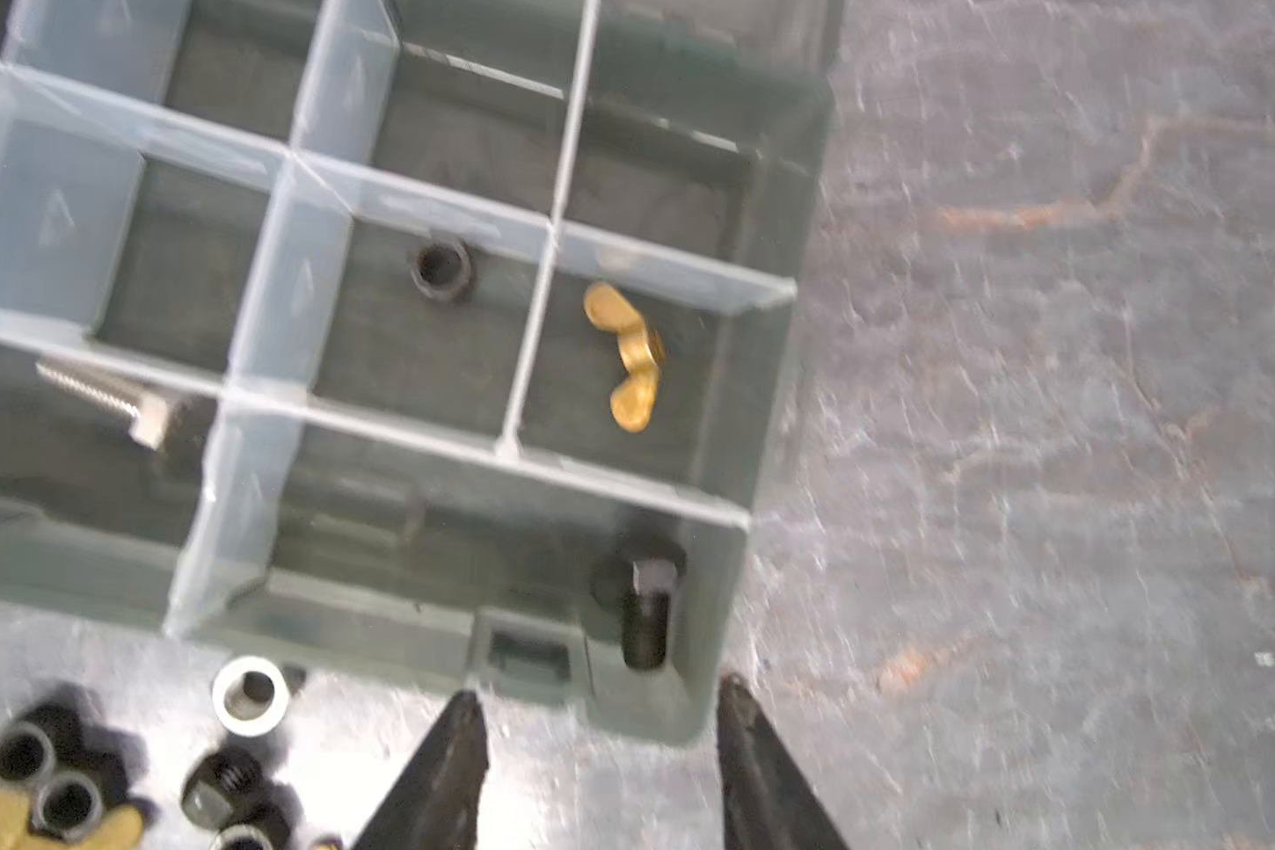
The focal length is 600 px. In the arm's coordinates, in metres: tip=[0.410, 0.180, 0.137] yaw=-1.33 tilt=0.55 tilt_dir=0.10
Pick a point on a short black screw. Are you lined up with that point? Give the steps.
Short black screw: at (648, 611)
Going straight down, the gripper lands at: (567, 573)
Error right in the picture ≈ 0.026 m
Error up in the picture ≈ -0.007 m
Picture right, in the arm's axes = (cos(yaw), sin(yaw)) = (cos(-1.33), sin(-1.33)) = (0.238, -0.971)
Picture up, in the arm's axes = (-sin(yaw), cos(yaw)) = (0.971, 0.238)
Move = error right × picture right + error up × picture up = 0.026 × (0.238, -0.971) + (-0.007) × (0.971, 0.238) = (-0.001, -0.027) m
New position = tip + move = (0.410, 0.180) + (-0.001, -0.027) = (0.409, 0.153) m
Length of the move = √((-0.001)² + (-0.027)²) = 0.027 m
Lined up (within 0.02 m)? 0.027 ≥ 0.02, so no
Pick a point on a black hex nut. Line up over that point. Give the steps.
Black hex nut: at (440, 269)
Going straight down, the gripper lands at: (567, 573)
Error right in the picture ≈ -0.047 m
Error up in the picture ≈ 0.101 m
Picture right, in the arm's axes = (cos(yaw), sin(yaw)) = (cos(-1.33), sin(-1.33)) = (0.238, -0.971)
Picture up, in the arm's axes = (-sin(yaw), cos(yaw)) = (0.971, 0.238)
Move = error right × picture right + error up × picture up = -0.047 × (0.238, -0.971) + 0.101 × (0.971, 0.238) = (0.087, 0.070) m
New position = tip + move = (0.410, 0.180) + (0.087, 0.070) = (0.497, 0.250) m
Length of the move = √(0.087² + 0.070²) = 0.112 m
Lined up before moving (within 0.02 m)? 0.112 ≥ 0.02, so no
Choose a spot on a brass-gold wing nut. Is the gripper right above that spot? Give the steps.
Brass-gold wing nut: at (641, 352)
Going straight down, the gripper lands at: (567, 573)
Error right in the picture ≈ 0.023 m
Error up in the picture ≈ 0.074 m
Picture right, in the arm's axes = (cos(yaw), sin(yaw)) = (cos(-1.33), sin(-1.33)) = (0.238, -0.971)
Picture up, in the arm's axes = (-sin(yaw), cos(yaw)) = (0.971, 0.238)
Move = error right × picture right + error up × picture up = 0.023 × (0.238, -0.971) + 0.074 × (0.971, 0.238) = (0.077, -0.005) m
New position = tip + move = (0.410, 0.180) + (0.077, -0.005) = (0.487, 0.175) m
Length of the move = √(0.077² + (-0.005)²) = 0.077 m
Lined up (within 0.02 m)? 0.077 ≥ 0.02, so no
